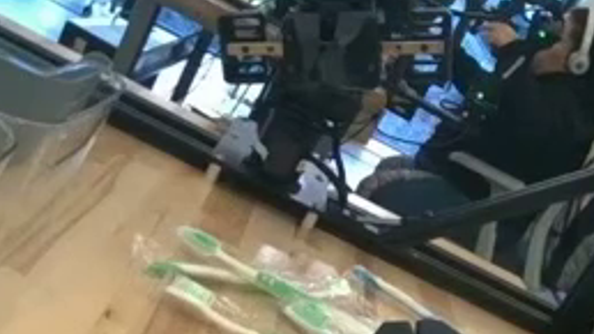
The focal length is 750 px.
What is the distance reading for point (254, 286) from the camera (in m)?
0.568

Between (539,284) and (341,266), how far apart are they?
27.6 centimetres

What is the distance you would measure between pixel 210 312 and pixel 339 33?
0.240 metres

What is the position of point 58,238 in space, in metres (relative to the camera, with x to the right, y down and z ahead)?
(-0.157, 0.048, 0.508)

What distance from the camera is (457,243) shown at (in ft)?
2.735

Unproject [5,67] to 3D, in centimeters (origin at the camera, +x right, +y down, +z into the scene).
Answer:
(-19.4, -6.5, 52.4)

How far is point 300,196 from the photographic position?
0.766 metres

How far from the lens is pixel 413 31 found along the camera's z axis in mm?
602

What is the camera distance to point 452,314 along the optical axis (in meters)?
0.727

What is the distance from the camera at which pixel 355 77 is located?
0.593 meters

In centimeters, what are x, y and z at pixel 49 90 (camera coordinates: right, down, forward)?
(-16.6, -5.0, 52.6)

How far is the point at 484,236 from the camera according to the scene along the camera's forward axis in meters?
0.829

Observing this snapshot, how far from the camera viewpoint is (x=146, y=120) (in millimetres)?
765

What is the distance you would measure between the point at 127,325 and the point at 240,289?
0.124m

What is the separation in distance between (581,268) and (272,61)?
0.431 metres

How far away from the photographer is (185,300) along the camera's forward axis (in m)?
0.500
